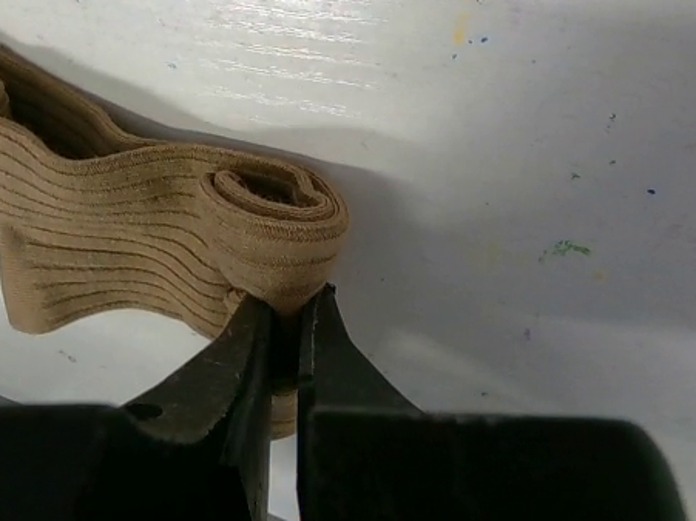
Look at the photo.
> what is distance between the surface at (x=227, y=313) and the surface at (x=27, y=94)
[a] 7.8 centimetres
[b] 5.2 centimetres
[a] 7.8 centimetres
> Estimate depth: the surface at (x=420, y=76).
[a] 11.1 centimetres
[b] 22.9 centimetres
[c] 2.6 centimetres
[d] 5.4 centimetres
[a] 11.1 centimetres
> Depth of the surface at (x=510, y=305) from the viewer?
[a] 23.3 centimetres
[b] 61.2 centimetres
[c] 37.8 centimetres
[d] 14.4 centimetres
[d] 14.4 centimetres
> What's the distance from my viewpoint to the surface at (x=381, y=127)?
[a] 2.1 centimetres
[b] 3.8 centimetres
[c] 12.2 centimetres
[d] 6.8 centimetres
[c] 12.2 centimetres
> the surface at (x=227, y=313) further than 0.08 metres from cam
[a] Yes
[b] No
[a] Yes
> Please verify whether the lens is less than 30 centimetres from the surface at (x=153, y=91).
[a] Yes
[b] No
[a] Yes
